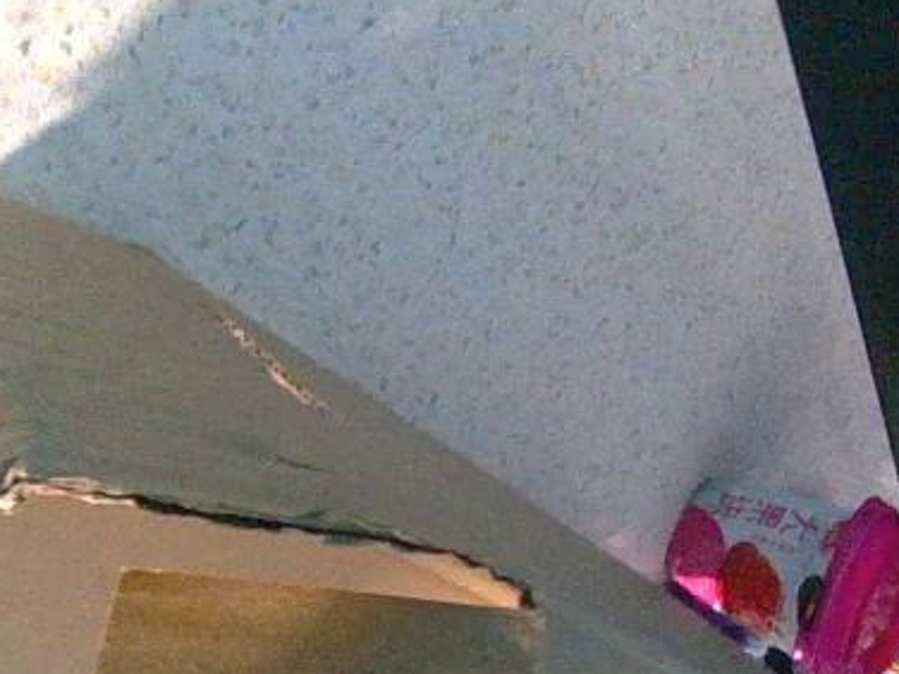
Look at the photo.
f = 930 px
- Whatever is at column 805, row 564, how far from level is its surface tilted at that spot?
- about 80 deg
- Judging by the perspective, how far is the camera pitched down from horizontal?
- about 46 deg
